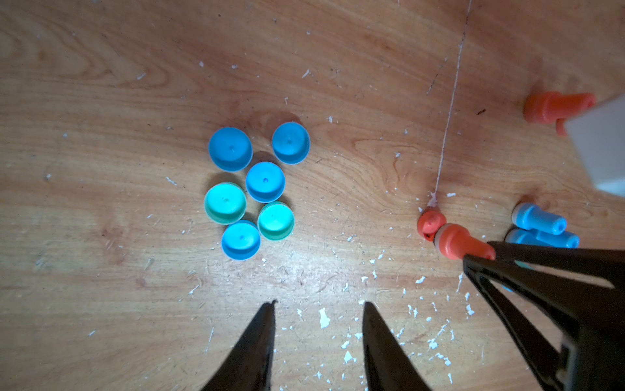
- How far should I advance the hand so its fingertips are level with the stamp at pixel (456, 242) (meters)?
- roughly 0.077 m
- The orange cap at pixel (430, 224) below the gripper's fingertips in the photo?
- no
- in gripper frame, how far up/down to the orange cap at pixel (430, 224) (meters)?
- 0.027 m down
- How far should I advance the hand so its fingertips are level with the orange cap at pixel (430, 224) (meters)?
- roughly 0.099 m
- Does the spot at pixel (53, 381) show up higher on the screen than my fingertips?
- no
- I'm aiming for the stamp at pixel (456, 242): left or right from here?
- right
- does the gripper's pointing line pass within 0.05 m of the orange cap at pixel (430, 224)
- no
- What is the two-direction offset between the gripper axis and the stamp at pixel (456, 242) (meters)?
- 0.113 m right, 0.027 m down
